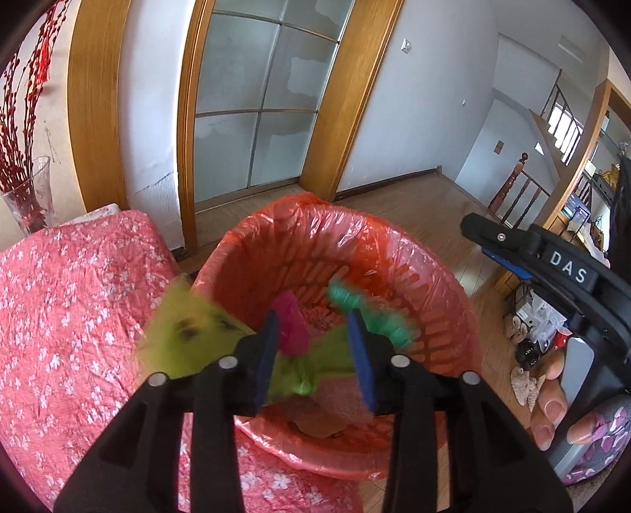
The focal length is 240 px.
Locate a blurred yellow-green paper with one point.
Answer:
(185, 336)

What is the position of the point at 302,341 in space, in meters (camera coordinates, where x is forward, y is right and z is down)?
(0.291, -0.014, 0.104)

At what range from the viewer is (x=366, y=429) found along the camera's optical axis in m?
0.236

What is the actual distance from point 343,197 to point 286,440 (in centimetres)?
173.4

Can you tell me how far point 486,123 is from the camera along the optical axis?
3338 mm

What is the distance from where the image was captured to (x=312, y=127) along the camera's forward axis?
56.56 inches

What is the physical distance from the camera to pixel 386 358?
82 mm

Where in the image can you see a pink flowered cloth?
[59, 315]

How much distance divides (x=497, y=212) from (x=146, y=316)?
4401 mm

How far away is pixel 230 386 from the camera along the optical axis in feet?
0.223

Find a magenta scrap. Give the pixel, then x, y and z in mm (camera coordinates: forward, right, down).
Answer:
[290, 323], at (299, -30, 83)

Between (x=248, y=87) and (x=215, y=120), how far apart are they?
23.6 cm

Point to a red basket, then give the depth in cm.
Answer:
(394, 233), 29.6 cm

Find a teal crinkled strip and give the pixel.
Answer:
(378, 320)

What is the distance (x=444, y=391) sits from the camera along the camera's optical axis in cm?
6.2

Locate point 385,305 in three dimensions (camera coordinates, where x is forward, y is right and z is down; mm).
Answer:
(329, 102, 67)

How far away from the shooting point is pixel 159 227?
0.811m

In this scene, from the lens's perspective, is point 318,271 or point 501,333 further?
point 501,333

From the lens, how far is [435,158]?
272.6 centimetres

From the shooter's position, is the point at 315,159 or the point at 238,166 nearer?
the point at 238,166

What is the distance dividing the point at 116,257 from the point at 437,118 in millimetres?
2726
